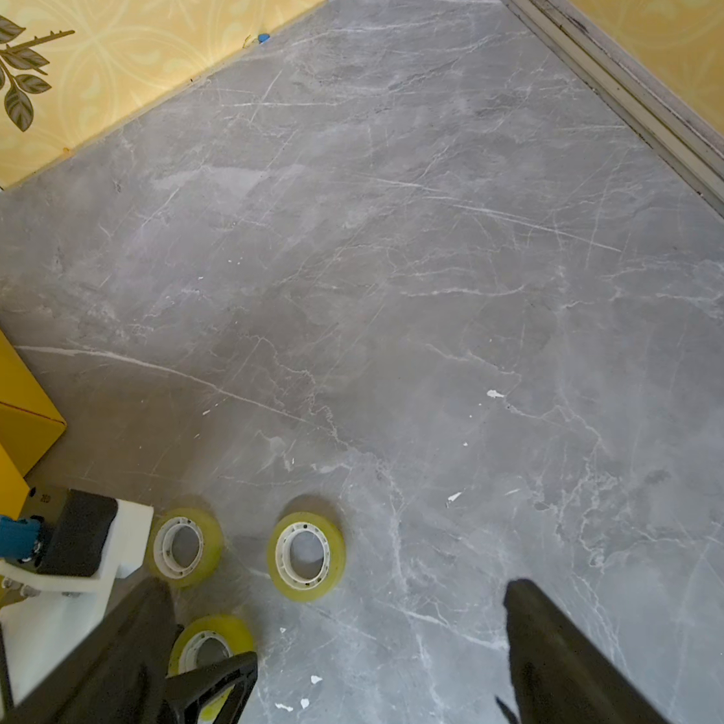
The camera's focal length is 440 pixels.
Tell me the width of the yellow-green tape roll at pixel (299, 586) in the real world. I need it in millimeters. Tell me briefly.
It's about 48 millimeters across.
